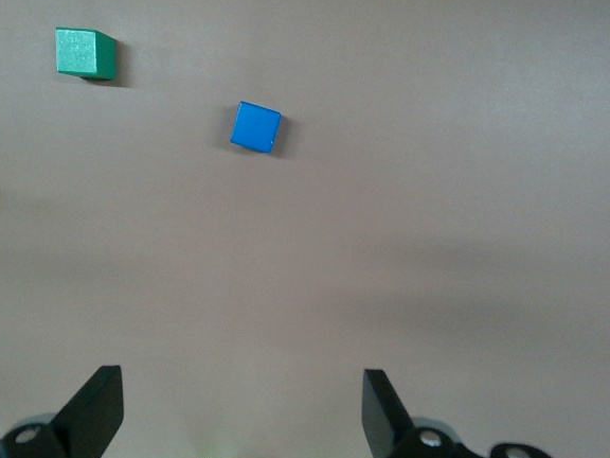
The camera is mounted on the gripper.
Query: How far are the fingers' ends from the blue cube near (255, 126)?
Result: 368 millimetres
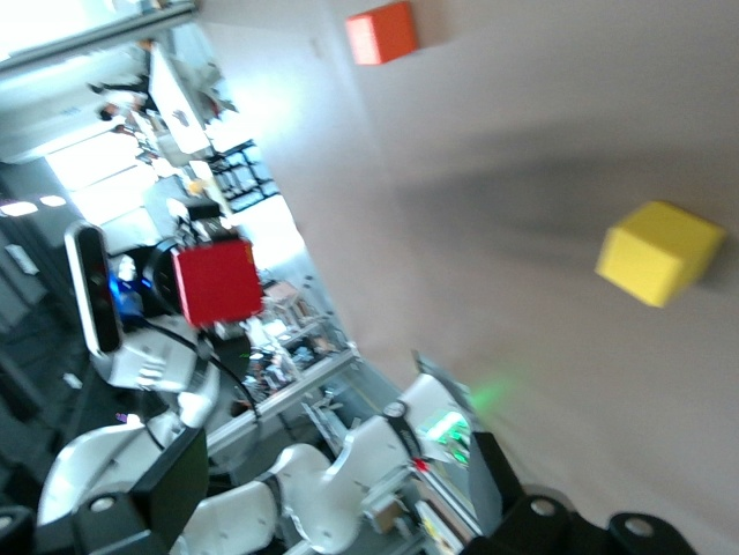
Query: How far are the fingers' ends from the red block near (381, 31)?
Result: 429 millimetres
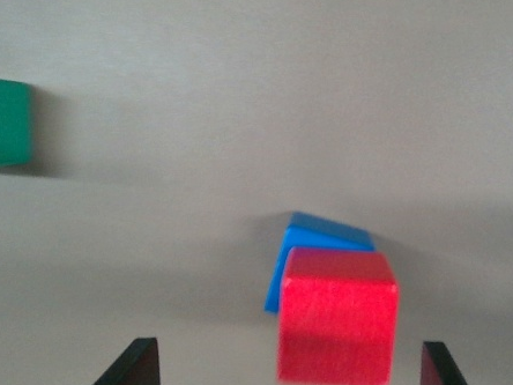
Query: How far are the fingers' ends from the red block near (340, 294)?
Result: 27 millimetres
